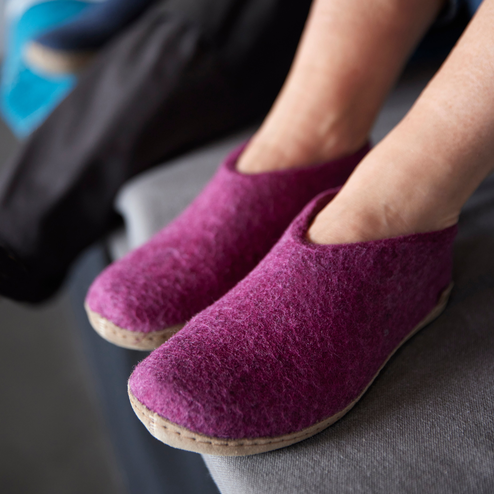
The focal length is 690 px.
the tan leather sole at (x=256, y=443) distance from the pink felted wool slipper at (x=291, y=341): 66mm
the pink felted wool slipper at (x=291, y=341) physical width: 107mm
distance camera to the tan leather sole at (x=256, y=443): 416mm
